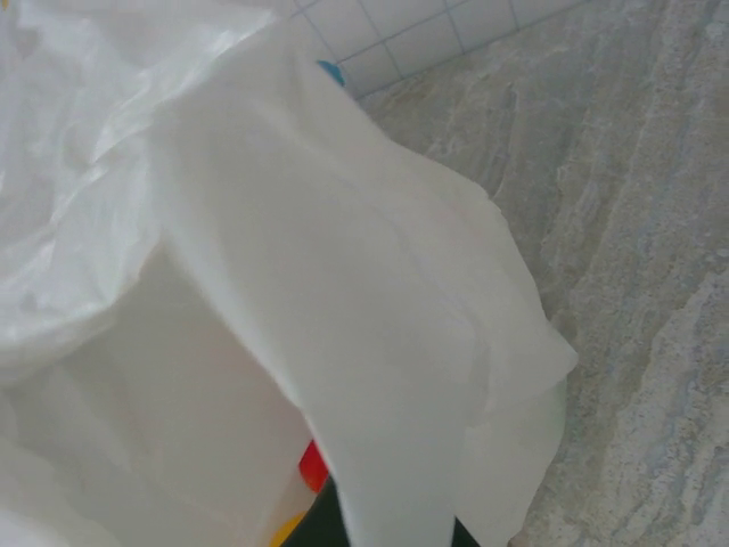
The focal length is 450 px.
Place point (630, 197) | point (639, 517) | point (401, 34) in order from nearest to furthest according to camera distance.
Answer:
point (639, 517) → point (630, 197) → point (401, 34)

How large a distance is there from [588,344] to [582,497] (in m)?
0.095

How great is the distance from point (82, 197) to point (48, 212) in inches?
0.90

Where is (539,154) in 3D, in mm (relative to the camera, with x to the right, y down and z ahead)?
(146, -102, 379)

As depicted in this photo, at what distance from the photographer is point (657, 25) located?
0.368 meters

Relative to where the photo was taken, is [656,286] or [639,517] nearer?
[639,517]

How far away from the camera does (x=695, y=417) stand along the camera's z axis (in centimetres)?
25.3

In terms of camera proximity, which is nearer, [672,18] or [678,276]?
[678,276]

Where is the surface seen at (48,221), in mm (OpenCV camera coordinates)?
(-144, -24, 199)

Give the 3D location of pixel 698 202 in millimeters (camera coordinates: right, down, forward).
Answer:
(223, -49, 298)

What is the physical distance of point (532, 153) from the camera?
1.256 ft

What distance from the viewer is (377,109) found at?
516 mm

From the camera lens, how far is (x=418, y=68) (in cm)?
52.9

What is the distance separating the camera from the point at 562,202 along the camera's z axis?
0.350 metres

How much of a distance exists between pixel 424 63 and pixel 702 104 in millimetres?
294

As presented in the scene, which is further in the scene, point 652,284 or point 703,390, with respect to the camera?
point 652,284

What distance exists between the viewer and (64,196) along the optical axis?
0.646 feet

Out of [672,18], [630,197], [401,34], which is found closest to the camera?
[630,197]

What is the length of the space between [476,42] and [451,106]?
0.099 meters

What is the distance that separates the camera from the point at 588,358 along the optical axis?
0.970 ft

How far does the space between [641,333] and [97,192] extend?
31.6 cm

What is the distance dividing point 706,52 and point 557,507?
13.74 inches

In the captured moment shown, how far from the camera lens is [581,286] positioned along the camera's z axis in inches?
12.47
